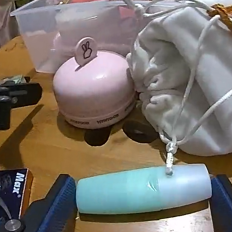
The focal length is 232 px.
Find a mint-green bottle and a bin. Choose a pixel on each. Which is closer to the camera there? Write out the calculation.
Mint-green bottle: at (142, 189), depth: about 11.0 cm
Bin: at (55, 21), depth: about 17.5 cm
Compare the depths: 11.0 < 17.5
Closer to the camera: mint-green bottle
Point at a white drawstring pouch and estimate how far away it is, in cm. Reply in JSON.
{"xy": [215, 93], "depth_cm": 11.4}
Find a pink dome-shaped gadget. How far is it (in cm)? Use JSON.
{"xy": [94, 93], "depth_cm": 14.3}
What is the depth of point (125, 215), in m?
0.116
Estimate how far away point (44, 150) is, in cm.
15.4
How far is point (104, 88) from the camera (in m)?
0.145
